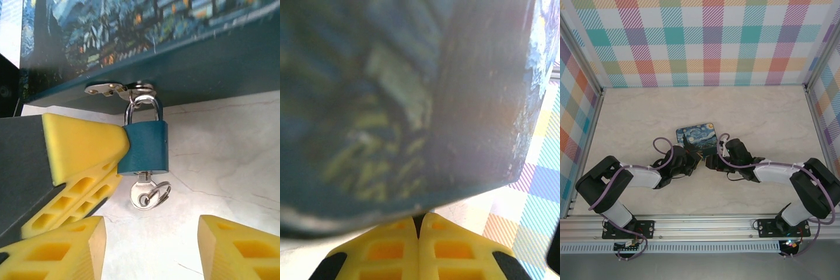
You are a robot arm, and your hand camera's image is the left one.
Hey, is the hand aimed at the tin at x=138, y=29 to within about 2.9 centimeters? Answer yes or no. No.
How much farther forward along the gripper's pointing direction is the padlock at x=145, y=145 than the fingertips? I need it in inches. Approximately 1.0 inches.
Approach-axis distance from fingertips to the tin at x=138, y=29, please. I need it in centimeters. Approximately 1.7 centimeters.
